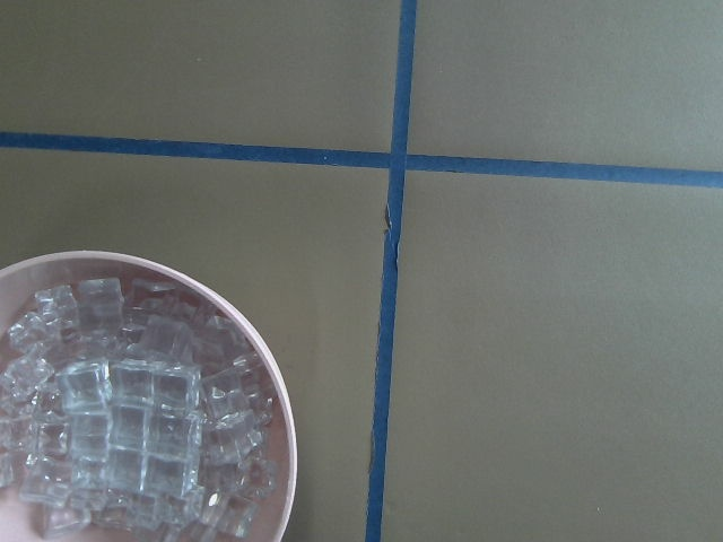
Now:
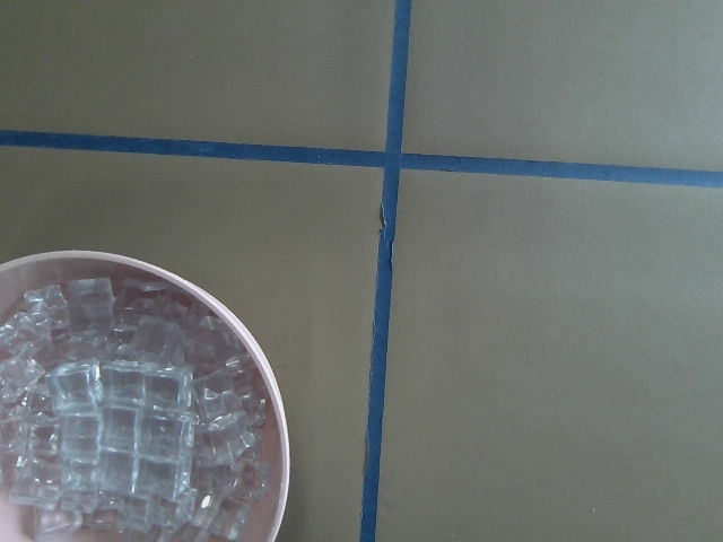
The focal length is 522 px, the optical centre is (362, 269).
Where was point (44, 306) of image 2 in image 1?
[54, 306]
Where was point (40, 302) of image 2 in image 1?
[50, 302]
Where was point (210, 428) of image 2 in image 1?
[218, 427]
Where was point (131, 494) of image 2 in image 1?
[140, 491]
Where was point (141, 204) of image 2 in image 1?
[149, 206]
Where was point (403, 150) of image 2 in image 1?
[409, 151]
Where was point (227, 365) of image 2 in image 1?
[235, 364]
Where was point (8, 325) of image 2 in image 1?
[19, 325]
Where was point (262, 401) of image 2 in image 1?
[269, 400]
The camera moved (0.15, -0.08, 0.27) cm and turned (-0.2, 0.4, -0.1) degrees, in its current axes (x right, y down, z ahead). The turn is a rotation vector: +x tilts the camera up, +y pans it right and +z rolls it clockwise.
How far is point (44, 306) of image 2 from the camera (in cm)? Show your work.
Same point in image 1: (54, 306)
Lens distortion: small
Without the rotation = (54, 306) rotated by (0.2, -0.4, 0.1) degrees = (49, 304)
Parallax in x = 49 - 44 = 5 px, too small to triangulate
Depth ~ 28.7 cm
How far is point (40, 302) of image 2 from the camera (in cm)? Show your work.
Same point in image 1: (50, 302)
Lens distortion: small
Without the rotation = (50, 302) rotated by (0.2, -0.4, 0.1) degrees = (45, 300)
Parallax in x = 45 - 40 = 5 px, too small to triangulate
Depth ~ 28.6 cm
